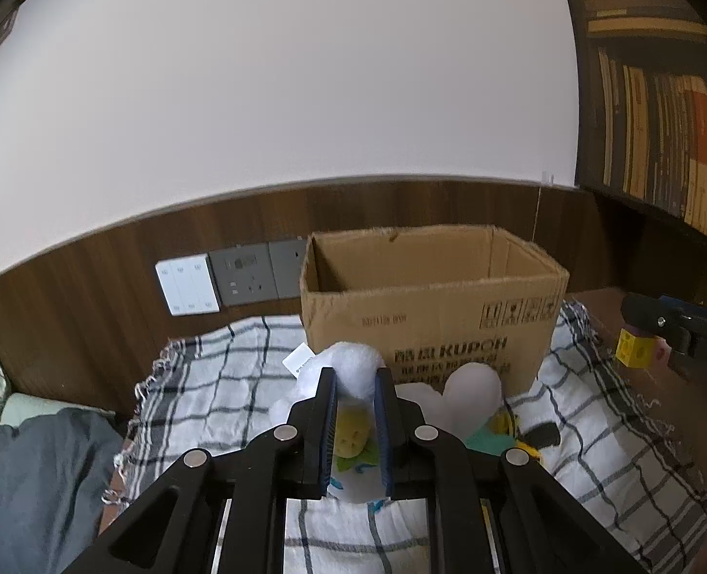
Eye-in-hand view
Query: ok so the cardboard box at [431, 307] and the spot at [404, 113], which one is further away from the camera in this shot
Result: spot at [404, 113]
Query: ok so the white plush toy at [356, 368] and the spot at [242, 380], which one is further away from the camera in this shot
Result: spot at [242, 380]
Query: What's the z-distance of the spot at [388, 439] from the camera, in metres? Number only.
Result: 0.071
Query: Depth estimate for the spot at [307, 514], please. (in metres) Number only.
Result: 0.191
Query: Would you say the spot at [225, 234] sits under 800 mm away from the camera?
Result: Yes
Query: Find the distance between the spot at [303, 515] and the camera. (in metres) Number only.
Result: 0.190
